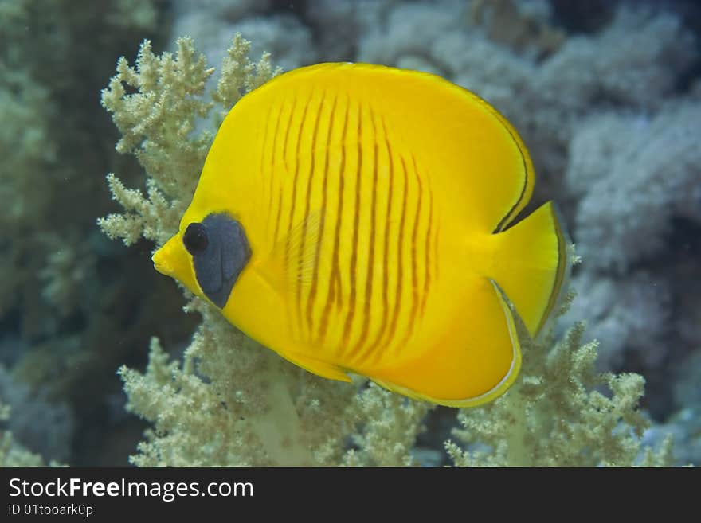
The estimated depth of the yellow fish at (373,232) from the camera is 0.49 m.
The estimated depth of the spot at pixel (336,198) from the camera is 0.49 m.
The estimated depth of the spot at pixel (480,122) from the camera is 0.50 m.
The estimated depth of the spot at pixel (148,114) from the camera is 0.62 m.
